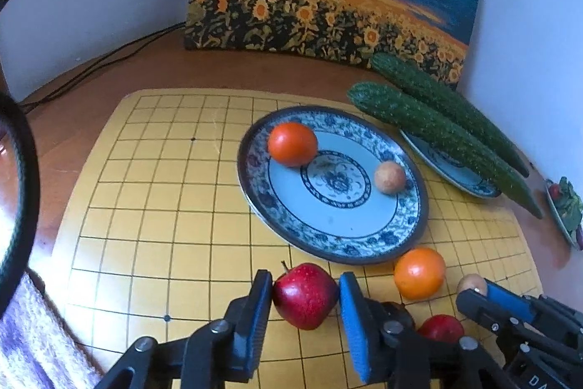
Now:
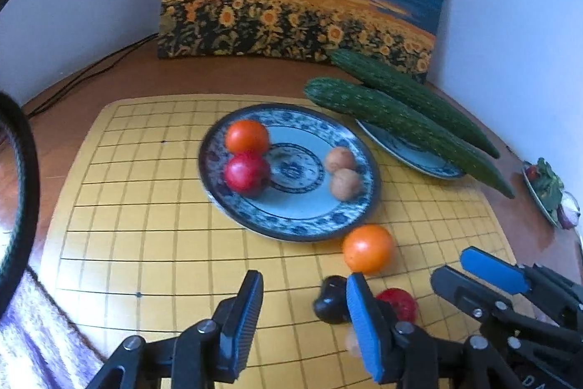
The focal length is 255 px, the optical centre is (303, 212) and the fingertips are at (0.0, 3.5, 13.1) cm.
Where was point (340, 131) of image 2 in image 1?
[385, 141]
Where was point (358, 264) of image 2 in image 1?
[411, 290]
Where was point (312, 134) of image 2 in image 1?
[356, 143]
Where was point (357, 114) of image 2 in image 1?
[403, 125]
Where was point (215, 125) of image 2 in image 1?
[254, 125]
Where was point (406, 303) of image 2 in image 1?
[455, 328]
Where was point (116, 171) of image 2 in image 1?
[139, 169]
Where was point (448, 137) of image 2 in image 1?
[489, 154]
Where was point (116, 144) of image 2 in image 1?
[138, 138]
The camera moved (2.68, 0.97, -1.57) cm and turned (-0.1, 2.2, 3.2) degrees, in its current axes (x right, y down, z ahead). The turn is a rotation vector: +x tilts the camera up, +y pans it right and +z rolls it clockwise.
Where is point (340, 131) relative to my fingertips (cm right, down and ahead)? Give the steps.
Same point in image 1: (385, 141)
Lens distortion: too large to triangulate
Depth: about 24.0 cm
Right of the camera: about 3.6 cm
Down from the camera: about -7.9 cm
From the fingertips = (right, down, depth) - fingertips = (3.6, -7.9, 24.0) - (0.0, 3.5, 13.1) = (3.6, -11.4, 10.9) cm
Would the fingertips close on that exact spot? no
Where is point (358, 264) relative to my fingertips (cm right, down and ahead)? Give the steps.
Same point in image 1: (411, 290)
Lens distortion: too large to triangulate
Depth: about 15.5 cm
Right of the camera: about 3.5 cm
Down from the camera: about 3.3 cm
From the fingertips = (right, down, depth) - fingertips = (3.5, 3.3, 15.5) - (0.0, 3.5, 13.1) = (3.5, -0.2, 2.4) cm
Would the fingertips close on that exact spot? no
